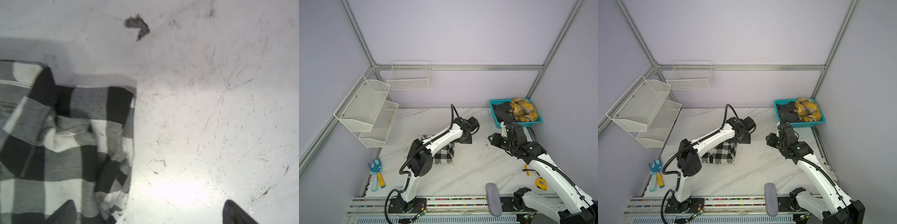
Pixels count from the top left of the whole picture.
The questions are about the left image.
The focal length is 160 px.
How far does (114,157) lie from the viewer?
0.181 meters

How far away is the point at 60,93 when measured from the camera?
18.8cm

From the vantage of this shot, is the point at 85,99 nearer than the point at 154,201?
Yes

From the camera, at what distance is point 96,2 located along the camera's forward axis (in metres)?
0.200

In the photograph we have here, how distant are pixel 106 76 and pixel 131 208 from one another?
17.6 centimetres

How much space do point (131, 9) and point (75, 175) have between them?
191 mm

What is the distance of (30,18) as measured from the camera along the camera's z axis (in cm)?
20.9

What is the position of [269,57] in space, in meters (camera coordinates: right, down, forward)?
(0.143, -0.060, 0.188)

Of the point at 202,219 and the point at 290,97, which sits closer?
the point at 290,97

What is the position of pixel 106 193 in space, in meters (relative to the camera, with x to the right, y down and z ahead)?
(-0.050, 0.089, 0.182)

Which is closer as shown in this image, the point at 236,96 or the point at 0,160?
the point at 0,160

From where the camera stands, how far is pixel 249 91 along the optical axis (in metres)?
0.194

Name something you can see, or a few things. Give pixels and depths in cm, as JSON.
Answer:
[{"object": "checked shirt", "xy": [26, 152], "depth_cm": 16.4}]

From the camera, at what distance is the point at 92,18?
0.665 ft

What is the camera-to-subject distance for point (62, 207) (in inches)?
3.29

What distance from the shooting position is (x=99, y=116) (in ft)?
0.583

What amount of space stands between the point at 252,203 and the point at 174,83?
0.184 meters

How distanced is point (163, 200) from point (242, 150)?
0.407ft
